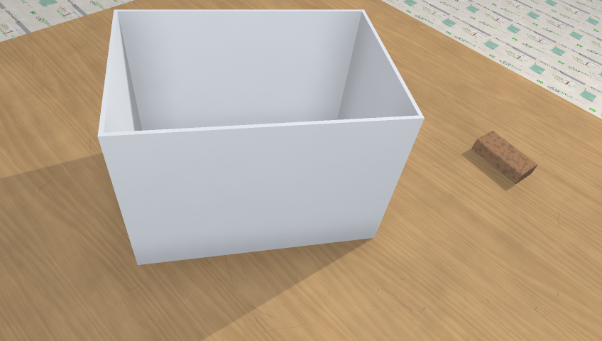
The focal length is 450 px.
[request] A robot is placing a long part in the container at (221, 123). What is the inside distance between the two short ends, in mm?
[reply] 200
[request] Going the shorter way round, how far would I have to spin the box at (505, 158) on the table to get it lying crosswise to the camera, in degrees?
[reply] 54
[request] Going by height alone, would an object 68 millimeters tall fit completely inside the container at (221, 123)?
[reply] Yep
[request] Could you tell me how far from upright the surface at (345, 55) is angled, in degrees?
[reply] 0
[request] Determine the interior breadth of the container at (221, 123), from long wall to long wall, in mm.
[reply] 136
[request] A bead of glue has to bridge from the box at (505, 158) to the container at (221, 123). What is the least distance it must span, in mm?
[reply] 149
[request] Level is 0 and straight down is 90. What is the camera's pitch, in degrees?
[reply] 48
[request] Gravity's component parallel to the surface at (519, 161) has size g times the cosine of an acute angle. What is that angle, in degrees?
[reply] 90
